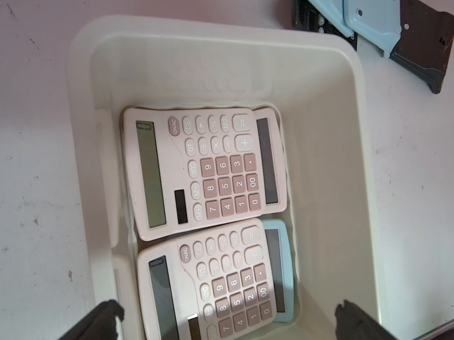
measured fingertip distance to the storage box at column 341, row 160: 16.7 cm
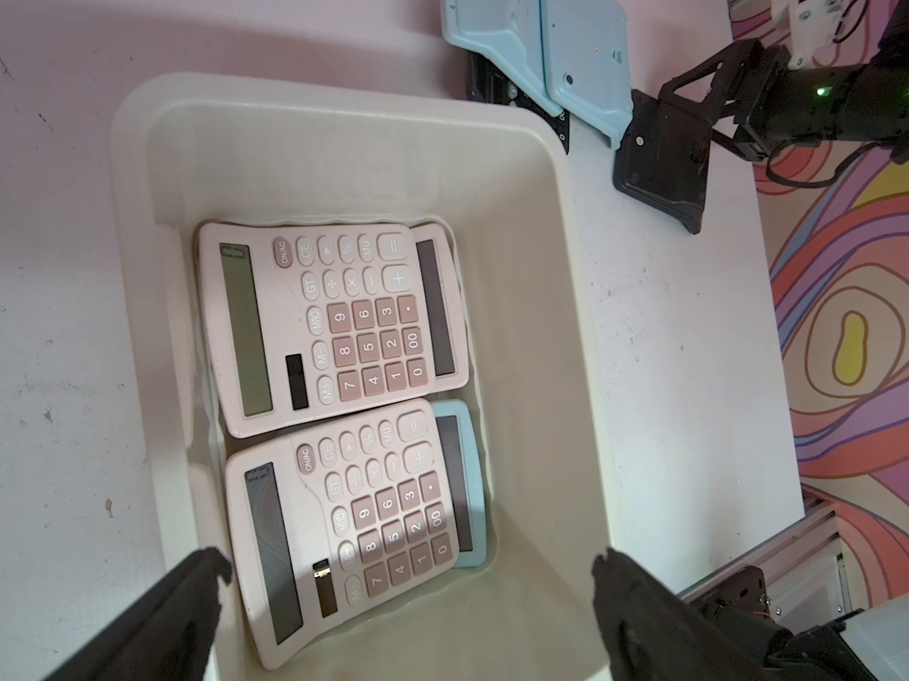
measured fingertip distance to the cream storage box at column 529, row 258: 19.0 cm
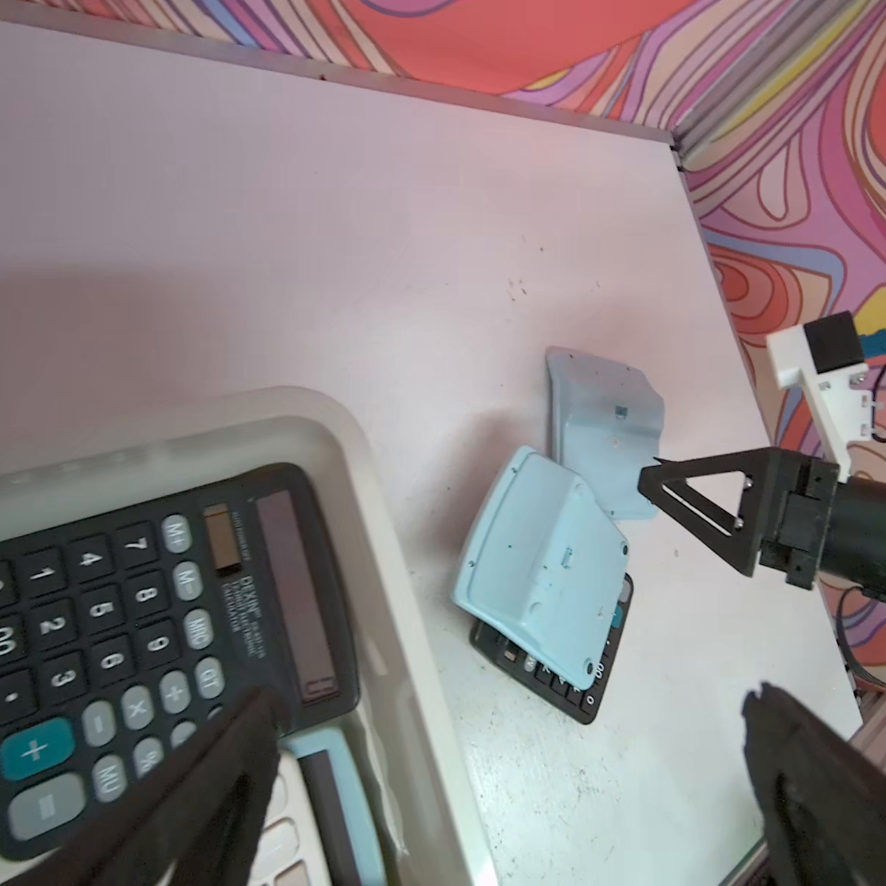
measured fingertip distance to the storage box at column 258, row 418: 15.0 cm
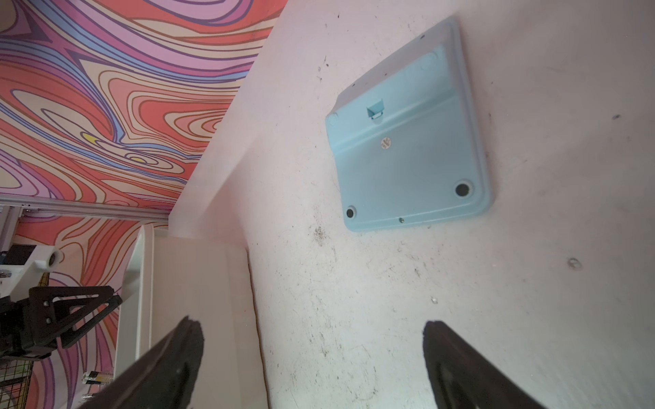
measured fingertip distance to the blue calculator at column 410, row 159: 13.7 cm
